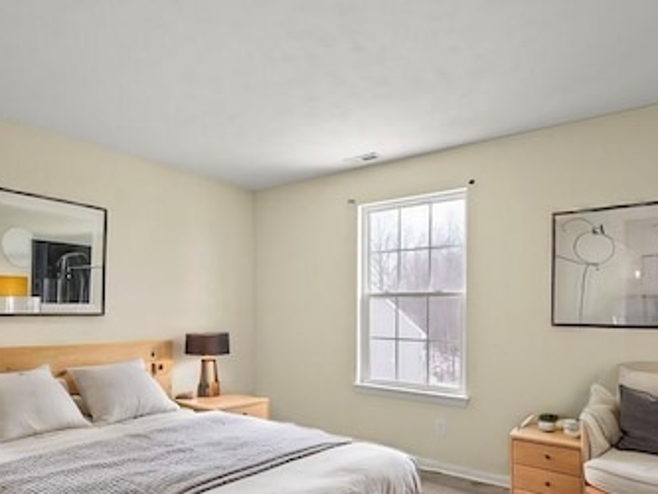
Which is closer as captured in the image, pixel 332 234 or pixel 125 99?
pixel 125 99

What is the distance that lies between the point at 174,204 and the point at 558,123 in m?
2.96

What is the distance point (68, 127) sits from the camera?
361 cm

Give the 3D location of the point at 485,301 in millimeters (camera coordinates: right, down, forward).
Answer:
(1122, 426, 4145)

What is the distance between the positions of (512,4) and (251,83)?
1333 mm

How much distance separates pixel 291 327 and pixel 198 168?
67.1 inches

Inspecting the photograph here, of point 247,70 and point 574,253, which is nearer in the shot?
point 247,70

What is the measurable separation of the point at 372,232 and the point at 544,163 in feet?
4.73

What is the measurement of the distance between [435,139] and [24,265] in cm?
303

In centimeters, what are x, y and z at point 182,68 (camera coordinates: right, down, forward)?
(-78, -92, 286)

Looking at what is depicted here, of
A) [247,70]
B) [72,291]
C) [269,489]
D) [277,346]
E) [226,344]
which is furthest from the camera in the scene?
[277,346]

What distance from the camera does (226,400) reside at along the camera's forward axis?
4.36 m

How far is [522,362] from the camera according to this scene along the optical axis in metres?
3.94

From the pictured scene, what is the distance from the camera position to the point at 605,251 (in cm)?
371

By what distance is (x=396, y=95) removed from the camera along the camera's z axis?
3.34 meters

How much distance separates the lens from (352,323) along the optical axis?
477 centimetres

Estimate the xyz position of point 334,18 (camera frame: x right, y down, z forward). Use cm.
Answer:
(0, -97, 249)

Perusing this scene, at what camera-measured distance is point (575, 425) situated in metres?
3.33

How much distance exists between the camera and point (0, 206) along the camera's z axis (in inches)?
130

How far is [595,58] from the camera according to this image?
9.89 ft

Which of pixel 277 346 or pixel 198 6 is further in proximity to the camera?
pixel 277 346

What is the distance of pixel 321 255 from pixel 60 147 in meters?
2.37

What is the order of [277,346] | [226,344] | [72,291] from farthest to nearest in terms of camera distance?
[277,346] → [226,344] → [72,291]
